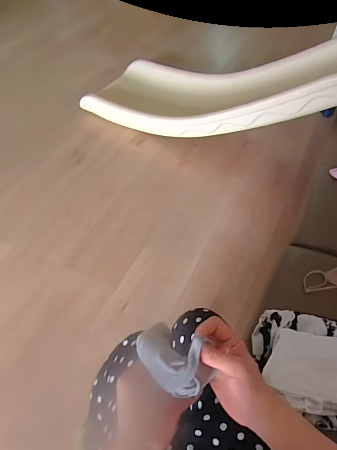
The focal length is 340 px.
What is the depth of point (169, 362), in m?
0.349
